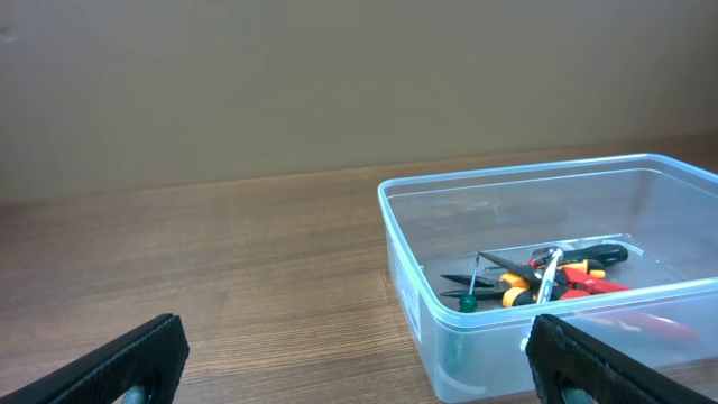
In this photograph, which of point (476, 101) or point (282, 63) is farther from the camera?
point (476, 101)

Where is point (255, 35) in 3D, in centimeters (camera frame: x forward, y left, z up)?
(51.5, 14.9, 23.9)

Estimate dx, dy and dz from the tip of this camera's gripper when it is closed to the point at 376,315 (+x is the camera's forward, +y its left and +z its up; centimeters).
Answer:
(23.6, -1.6, -6.9)

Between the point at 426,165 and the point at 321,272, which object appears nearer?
the point at 321,272

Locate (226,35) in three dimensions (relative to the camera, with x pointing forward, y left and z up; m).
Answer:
(0.509, 0.188, 0.236)

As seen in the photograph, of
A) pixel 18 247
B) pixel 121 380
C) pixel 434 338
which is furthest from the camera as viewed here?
pixel 18 247

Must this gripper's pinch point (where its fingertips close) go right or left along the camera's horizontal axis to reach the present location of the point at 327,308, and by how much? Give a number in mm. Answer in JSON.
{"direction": "left", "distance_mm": 30}

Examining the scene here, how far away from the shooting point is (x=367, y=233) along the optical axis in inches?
17.68

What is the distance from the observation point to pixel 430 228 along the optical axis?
371mm

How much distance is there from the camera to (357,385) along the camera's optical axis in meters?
0.271

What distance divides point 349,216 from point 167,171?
319 millimetres

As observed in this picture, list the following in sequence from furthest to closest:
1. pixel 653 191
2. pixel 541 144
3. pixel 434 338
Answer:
pixel 541 144 → pixel 653 191 → pixel 434 338

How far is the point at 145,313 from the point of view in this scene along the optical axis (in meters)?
0.345

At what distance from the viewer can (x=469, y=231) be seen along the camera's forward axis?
0.383m

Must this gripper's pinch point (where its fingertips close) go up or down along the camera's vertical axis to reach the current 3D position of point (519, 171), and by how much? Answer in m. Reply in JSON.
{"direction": "up", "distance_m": 0.066}

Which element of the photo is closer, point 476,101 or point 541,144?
point 476,101

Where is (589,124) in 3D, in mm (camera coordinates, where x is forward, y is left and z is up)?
(661, -420, 145)

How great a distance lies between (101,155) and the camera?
1.831ft

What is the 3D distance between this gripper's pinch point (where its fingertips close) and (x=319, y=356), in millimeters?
223

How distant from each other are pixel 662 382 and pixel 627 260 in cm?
39.9

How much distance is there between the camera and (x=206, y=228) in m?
0.475

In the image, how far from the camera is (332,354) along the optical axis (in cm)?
29.7

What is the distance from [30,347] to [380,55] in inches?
20.89

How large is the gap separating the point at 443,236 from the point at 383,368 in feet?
0.496

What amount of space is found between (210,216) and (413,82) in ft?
1.206

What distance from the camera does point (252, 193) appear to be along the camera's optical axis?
0.559 m

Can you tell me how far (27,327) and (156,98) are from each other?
13.19 inches
